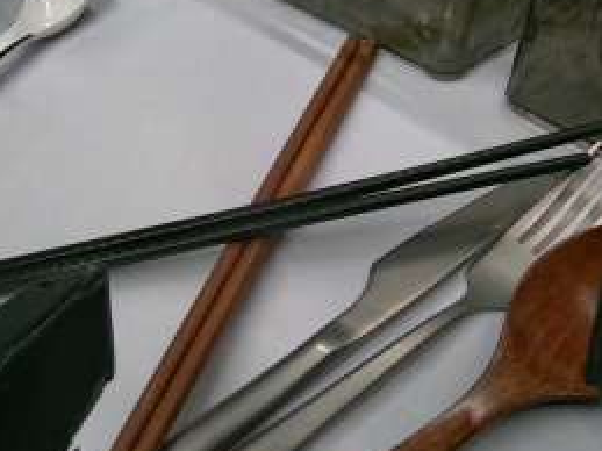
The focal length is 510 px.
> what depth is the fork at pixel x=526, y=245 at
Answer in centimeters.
16.4 centimeters
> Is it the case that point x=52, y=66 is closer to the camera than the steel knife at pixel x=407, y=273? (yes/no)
No
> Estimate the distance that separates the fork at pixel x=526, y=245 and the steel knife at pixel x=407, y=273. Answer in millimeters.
41 millimeters
